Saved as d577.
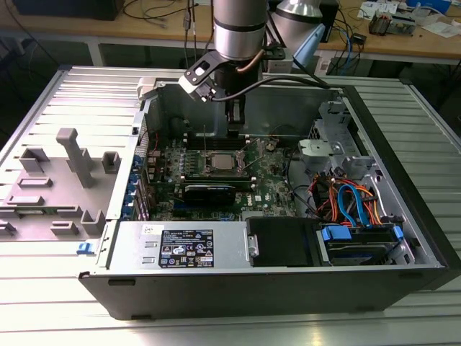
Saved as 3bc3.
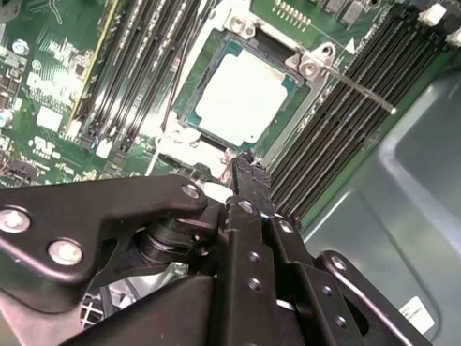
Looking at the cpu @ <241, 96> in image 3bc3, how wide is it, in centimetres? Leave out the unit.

4.3

